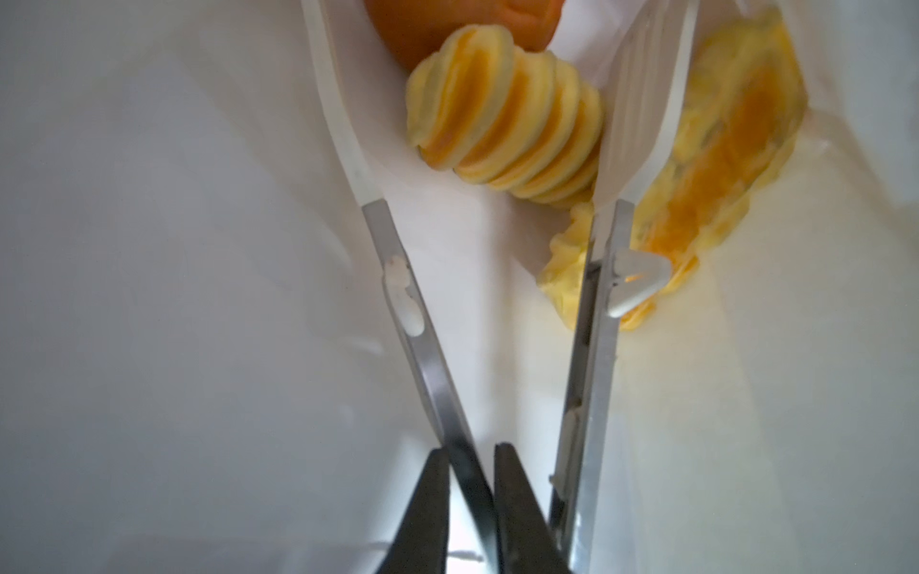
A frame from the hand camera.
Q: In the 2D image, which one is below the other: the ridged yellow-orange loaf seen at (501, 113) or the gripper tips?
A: In the 2D image, the gripper tips are below the ridged yellow-orange loaf seen at (501, 113).
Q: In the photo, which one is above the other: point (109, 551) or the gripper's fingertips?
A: The gripper's fingertips appear above point (109, 551) in the photo.
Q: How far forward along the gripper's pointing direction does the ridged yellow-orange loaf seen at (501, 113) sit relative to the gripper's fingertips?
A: It's 3.2 in.
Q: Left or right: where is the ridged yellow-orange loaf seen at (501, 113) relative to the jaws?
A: Right for the ridged yellow-orange loaf seen at (501, 113).
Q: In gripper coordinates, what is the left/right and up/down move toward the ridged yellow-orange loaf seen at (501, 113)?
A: Shift 0.6 in to the right and 3.4 in up.
